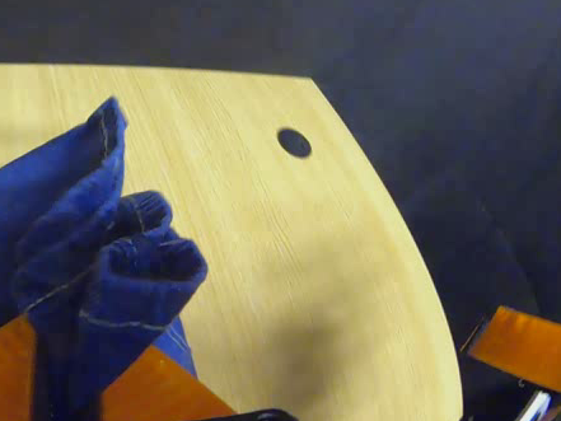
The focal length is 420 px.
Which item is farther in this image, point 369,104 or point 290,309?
point 369,104

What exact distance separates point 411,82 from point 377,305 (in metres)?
0.403

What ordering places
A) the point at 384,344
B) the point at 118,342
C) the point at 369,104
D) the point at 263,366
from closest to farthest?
the point at 118,342 → the point at 263,366 → the point at 384,344 → the point at 369,104

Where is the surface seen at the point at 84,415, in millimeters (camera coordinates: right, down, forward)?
(-42, 64, 88)

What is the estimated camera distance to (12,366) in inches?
3.62

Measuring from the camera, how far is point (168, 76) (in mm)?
486

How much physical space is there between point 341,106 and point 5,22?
530mm

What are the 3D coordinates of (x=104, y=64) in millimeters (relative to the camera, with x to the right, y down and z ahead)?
(-202, -201, 426)

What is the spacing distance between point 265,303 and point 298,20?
1.234 ft

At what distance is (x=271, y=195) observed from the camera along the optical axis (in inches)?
18.45

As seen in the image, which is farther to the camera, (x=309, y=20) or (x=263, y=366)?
(x=309, y=20)

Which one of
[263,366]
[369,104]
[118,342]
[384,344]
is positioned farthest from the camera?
[369,104]

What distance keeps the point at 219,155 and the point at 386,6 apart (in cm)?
34.8

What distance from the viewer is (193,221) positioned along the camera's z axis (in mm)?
386

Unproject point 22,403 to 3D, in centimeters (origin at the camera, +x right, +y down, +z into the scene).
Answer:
(-5.6, 6.0, 7.9)

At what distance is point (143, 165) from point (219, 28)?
0.708 ft

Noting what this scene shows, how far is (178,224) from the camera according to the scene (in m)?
0.373

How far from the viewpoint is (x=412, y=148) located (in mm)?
723

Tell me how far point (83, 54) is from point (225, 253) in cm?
29.9

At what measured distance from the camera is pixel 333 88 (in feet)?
2.142

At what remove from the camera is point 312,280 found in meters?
0.438

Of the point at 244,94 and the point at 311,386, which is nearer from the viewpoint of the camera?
the point at 311,386

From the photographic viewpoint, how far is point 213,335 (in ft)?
1.118
